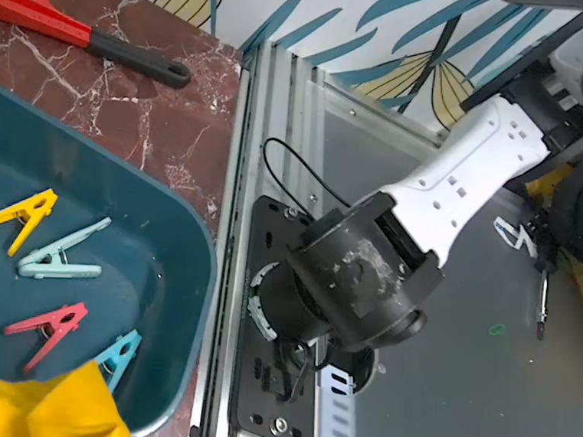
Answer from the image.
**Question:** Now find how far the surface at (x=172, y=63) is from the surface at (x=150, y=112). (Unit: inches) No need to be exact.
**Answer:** 2 inches

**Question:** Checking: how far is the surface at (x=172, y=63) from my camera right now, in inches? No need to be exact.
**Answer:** 19 inches

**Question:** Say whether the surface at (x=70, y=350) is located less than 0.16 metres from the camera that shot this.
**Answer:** no

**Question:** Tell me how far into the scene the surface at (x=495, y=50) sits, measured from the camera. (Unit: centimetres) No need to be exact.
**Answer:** 64 centimetres

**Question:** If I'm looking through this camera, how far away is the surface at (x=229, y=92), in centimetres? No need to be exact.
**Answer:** 55 centimetres

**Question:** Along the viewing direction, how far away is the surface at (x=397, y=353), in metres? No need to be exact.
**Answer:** 0.53 metres

